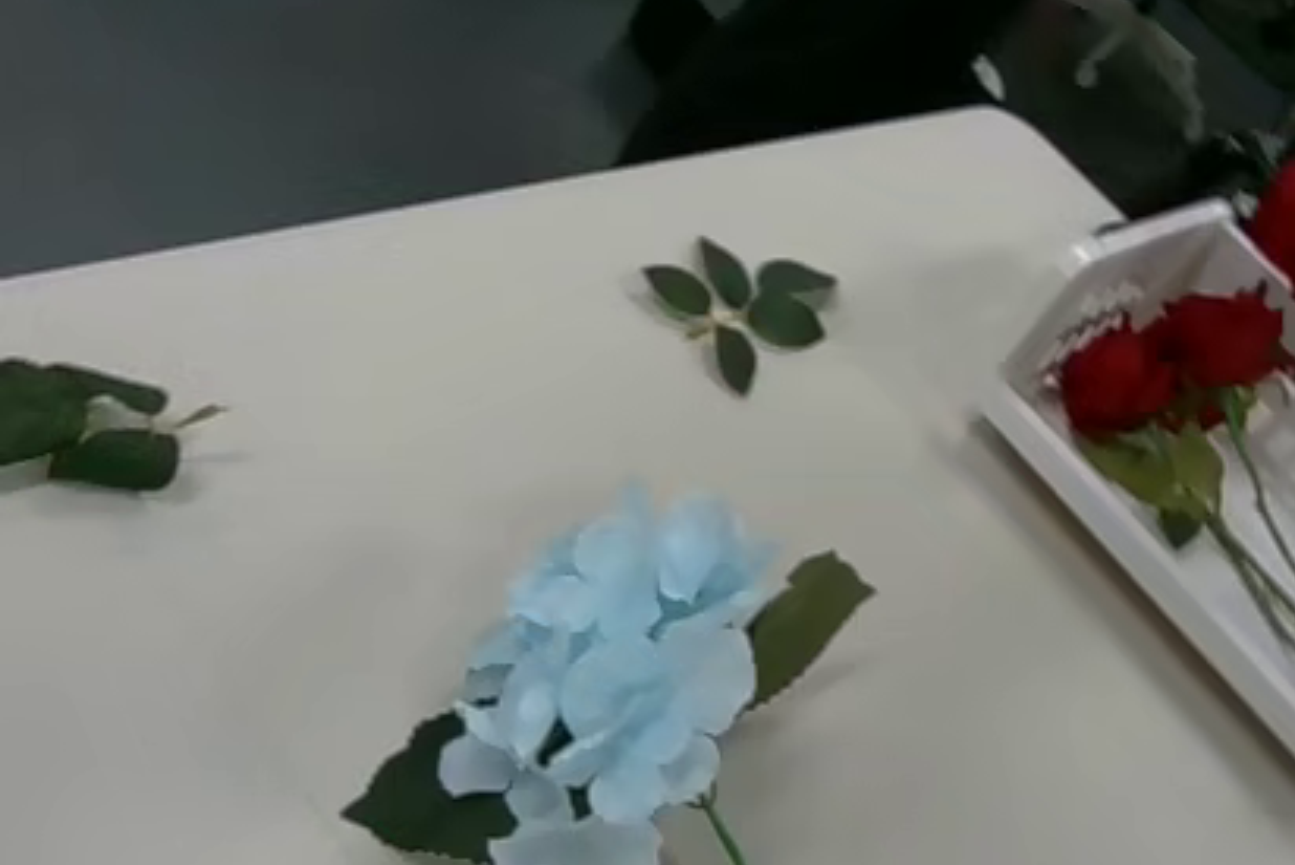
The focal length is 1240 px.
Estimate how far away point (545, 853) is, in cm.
41.1
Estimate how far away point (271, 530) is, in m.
0.482
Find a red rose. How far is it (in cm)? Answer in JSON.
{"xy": [1114, 382], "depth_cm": 76.3}
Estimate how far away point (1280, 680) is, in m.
0.671
